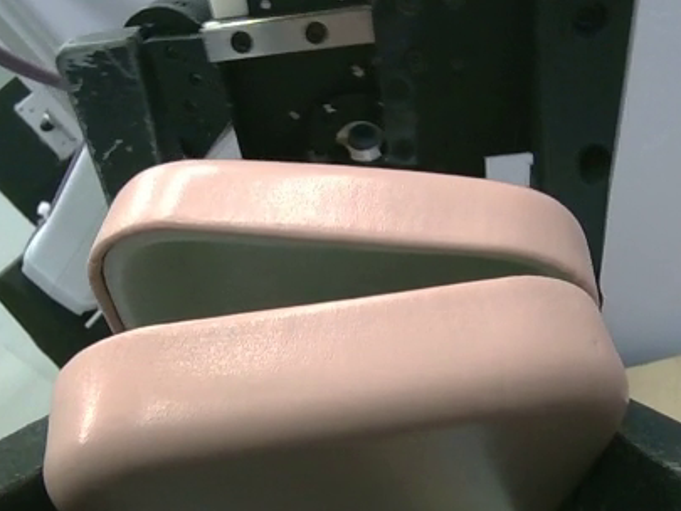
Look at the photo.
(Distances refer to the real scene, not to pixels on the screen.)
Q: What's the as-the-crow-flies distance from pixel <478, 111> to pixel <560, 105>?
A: 27 millimetres
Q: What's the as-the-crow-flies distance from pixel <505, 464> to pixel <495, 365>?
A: 16 millimetres
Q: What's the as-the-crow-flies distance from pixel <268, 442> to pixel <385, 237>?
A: 28 millimetres
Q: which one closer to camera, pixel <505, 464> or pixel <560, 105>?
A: Pixel <505, 464>
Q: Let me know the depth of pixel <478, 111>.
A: 177 millimetres
